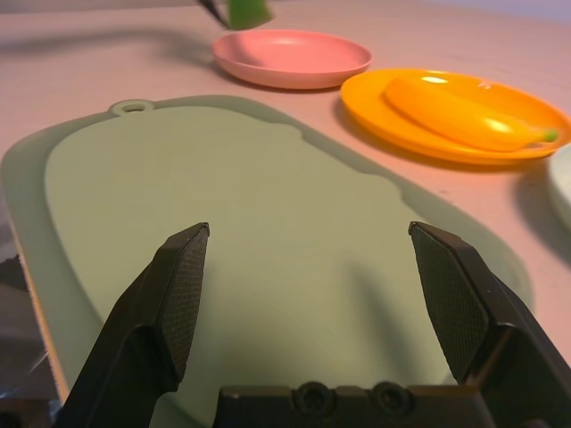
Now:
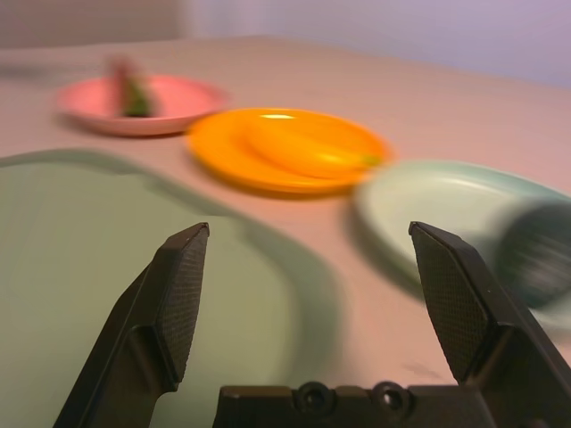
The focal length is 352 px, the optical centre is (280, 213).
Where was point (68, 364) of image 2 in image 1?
[239, 288]
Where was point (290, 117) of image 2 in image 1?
[445, 81]
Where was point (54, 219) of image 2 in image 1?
[216, 158]
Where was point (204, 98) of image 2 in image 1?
[347, 57]
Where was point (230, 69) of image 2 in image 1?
[368, 30]
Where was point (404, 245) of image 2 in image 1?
out of view
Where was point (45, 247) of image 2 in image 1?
[210, 182]
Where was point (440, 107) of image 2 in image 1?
out of view
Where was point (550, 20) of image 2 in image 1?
out of view
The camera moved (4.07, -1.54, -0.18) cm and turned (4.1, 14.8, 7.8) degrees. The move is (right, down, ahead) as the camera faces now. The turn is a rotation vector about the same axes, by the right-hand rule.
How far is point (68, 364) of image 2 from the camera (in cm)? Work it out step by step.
Match in image 1: (239, 288)
Lens distortion: small
Without the rotation = (239, 288) rotated by (-4.1, -14.8, -7.8) degrees = (154, 332)
Parallax in x = 154 - 68 = 86 px
Pixels from centre = 154 - 280 = -126 px
Depth = (focal length * move right - pixels from centre * move ahead) / parallax = (352 * 4.07 - (-126) * (-0.18)) / 86 = (1432.64 - 22.68) / 86 = 1409.96 / 86 = 16.4 cm
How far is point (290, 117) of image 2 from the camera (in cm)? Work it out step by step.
Match in image 1: (445, 81)
Lens distortion: small
Without the rotation = (445, 81) rotated by (-4.1, -14.8, -7.8) degrees = (326, 104)
Parallax in x = 326 - 290 = 36 px
Pixels from centre = 326 - 280 = 46 px
Depth = (focal length * move right - pixels from centre * move ahead) / parallax = (352 * 4.07 - 46 * (-0.18)) / 36 = (1432.64 - (-8.28)) / 36 = 1440.92 / 36 = 40.0 cm
